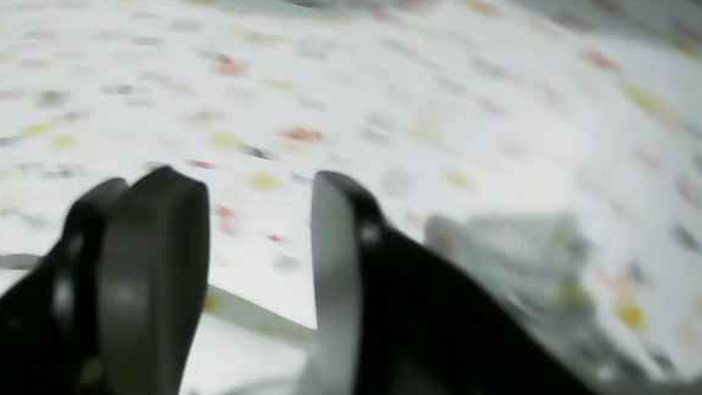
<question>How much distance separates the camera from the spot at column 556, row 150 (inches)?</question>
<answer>It's 13.6 in away.</answer>
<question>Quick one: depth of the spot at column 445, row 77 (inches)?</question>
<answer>Approximately 14.6 in.</answer>
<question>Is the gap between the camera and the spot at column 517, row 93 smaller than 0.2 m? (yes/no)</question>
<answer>no</answer>
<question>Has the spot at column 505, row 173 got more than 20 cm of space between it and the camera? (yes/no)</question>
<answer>yes</answer>
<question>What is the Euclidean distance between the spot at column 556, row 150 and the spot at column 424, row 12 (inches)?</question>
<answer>The distance is about 4.2 in.</answer>
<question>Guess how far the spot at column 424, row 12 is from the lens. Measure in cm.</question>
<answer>Depth: 38.6 cm.</answer>
